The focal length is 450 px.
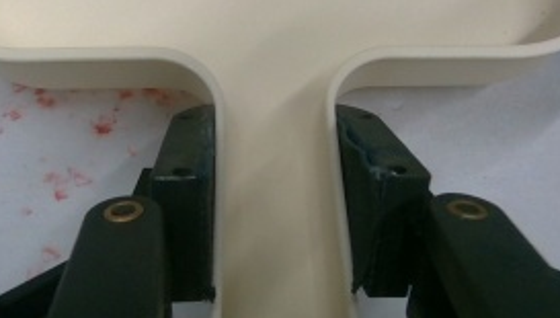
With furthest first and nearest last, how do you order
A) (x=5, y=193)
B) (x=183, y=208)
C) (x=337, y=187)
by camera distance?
(x=5, y=193) > (x=337, y=187) > (x=183, y=208)

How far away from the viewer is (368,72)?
0.102m

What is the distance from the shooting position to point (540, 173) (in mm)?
128

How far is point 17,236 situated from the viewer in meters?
0.112

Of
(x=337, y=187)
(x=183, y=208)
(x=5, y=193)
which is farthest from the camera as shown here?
(x=5, y=193)

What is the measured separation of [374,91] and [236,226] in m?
0.054

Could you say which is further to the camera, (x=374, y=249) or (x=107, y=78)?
(x=107, y=78)

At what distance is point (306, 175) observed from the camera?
0.104 metres

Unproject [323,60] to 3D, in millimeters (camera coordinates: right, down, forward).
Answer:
(11, -25, 115)

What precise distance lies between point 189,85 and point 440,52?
54 mm

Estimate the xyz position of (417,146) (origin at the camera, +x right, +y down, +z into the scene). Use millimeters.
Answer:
(38, -3, 127)

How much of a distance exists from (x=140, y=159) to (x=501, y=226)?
0.089 metres

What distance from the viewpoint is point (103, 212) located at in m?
0.063

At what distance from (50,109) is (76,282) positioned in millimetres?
87

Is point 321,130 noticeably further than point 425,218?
Yes

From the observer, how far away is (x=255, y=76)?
0.112 metres

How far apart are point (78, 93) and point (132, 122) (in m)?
0.018

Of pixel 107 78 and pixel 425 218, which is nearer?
pixel 425 218

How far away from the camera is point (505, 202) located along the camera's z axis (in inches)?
4.91

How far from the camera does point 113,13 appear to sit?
11.6cm

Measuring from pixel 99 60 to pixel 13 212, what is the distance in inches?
2.16

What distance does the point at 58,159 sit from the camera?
11.8cm

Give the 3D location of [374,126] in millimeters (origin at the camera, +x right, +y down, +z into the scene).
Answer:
(18, -6, 90)
